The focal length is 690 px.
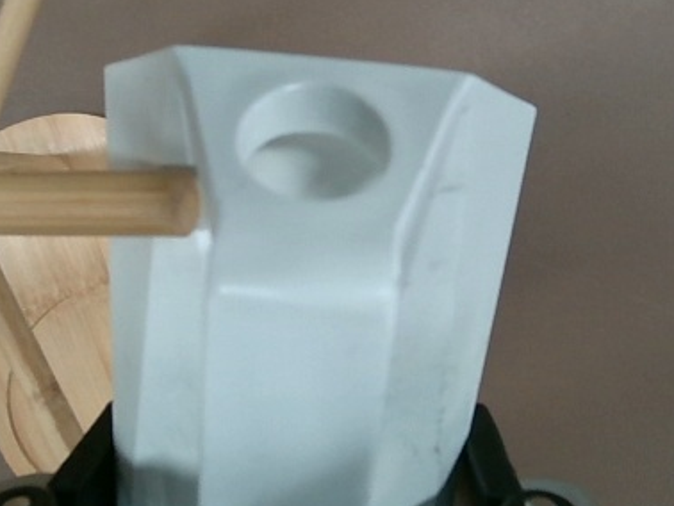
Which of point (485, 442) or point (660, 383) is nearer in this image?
point (485, 442)

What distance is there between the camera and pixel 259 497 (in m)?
0.108

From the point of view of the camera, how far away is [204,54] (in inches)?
4.34

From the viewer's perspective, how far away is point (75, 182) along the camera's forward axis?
0.100 metres

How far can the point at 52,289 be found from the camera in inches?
14.04

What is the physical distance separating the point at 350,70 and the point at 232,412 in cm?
5.6

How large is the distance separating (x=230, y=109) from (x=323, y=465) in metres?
0.056

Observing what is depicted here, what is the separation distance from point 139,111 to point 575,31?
1.139ft

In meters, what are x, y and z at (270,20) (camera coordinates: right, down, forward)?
(-0.037, -0.127, 0.367)

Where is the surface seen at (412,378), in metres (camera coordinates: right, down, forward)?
(0.012, 0.020, 0.112)

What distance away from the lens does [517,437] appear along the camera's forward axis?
423 millimetres

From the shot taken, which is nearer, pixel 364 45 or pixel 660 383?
pixel 364 45

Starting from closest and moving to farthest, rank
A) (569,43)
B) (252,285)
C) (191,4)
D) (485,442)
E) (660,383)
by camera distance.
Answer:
1. (252,285)
2. (485,442)
3. (191,4)
4. (569,43)
5. (660,383)

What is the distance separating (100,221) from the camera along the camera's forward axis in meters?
0.099

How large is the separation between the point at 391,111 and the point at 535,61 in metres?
0.321

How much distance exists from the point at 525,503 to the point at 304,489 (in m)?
0.037

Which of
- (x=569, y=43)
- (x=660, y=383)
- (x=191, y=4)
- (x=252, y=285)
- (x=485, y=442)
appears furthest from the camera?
(x=660, y=383)

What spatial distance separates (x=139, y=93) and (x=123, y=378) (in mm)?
49

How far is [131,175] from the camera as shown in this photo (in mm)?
101

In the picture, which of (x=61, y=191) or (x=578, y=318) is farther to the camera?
(x=578, y=318)

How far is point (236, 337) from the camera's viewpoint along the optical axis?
0.321 feet

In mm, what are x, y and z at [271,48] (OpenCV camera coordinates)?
(-36, -111, 369)

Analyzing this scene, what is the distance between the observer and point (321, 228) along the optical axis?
0.324ft
